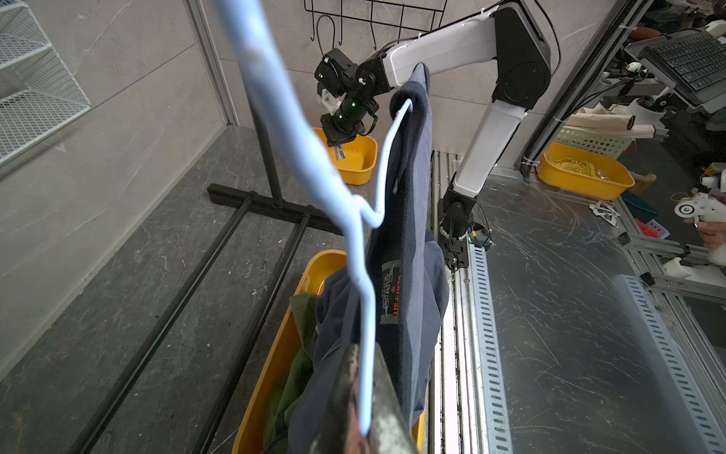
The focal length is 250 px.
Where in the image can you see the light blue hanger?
(365, 298)

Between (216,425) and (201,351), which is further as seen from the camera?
(201,351)

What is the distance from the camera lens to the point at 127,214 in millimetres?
605

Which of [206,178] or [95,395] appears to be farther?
[206,178]

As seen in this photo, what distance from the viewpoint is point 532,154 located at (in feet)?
2.605

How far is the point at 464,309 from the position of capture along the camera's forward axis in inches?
21.58

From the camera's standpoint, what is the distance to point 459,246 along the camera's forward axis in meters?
0.627

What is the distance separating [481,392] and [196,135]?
95.2cm

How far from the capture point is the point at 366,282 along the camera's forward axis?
0.074 metres

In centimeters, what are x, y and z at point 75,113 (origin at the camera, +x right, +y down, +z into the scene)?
(-44.6, -15.0, 39.3)

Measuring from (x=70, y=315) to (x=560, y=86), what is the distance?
1.209m

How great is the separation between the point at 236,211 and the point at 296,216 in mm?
160

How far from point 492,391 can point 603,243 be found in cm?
52.2

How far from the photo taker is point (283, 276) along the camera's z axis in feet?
1.818

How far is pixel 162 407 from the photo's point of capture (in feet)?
1.345

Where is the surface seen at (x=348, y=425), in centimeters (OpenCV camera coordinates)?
(-0.4, 4.8, 6.2)

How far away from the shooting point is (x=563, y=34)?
603mm

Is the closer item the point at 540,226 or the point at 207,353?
the point at 207,353
